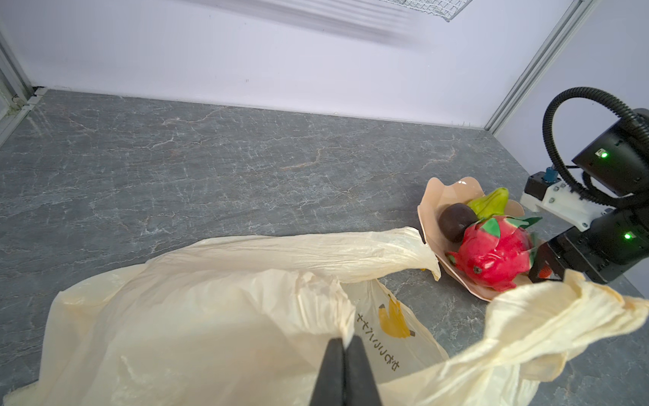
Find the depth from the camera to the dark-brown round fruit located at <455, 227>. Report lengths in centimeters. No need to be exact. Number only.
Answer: 42
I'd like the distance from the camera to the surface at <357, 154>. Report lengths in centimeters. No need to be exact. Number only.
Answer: 58
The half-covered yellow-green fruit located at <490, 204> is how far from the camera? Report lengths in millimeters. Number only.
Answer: 440
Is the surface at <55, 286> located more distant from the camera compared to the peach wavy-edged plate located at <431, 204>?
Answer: no
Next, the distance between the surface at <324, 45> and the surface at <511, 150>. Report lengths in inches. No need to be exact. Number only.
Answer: 26
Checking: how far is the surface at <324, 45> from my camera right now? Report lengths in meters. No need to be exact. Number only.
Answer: 0.58
